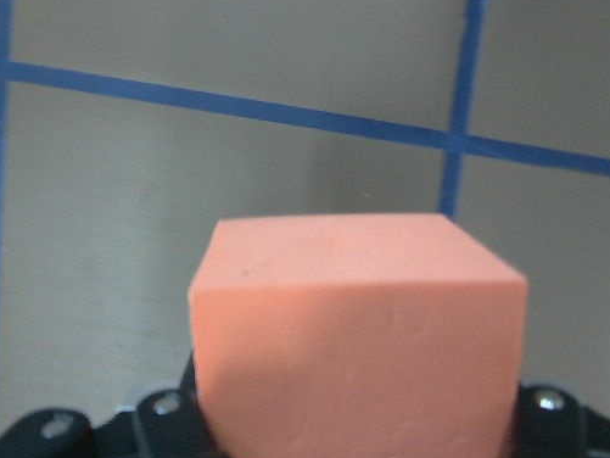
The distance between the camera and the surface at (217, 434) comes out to 0.104 m.
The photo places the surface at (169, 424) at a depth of 0.102 m.
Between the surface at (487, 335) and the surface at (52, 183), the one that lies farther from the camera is the surface at (52, 183).
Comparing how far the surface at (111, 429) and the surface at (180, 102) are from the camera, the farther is the surface at (180, 102).
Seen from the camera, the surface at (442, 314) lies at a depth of 0.109 m.
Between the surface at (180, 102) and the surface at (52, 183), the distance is 0.076 m.
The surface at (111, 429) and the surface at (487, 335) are 0.072 m apart.
